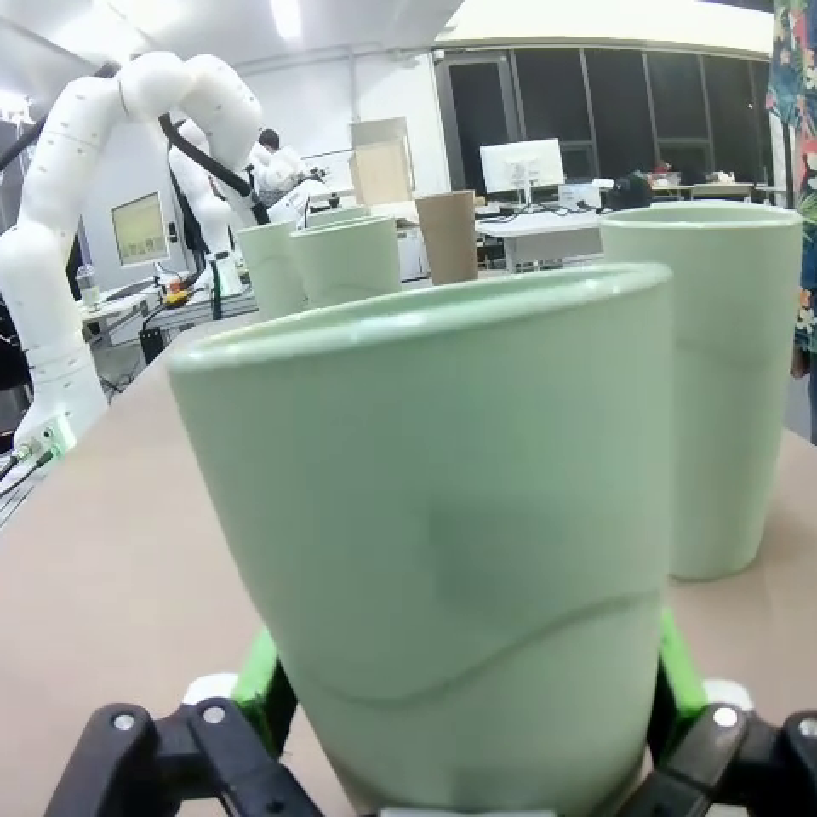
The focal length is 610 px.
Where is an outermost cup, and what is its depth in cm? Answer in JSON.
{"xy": [441, 494], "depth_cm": 6.4}
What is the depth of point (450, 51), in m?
5.043
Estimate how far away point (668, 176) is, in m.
5.782
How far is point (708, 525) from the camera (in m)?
0.253
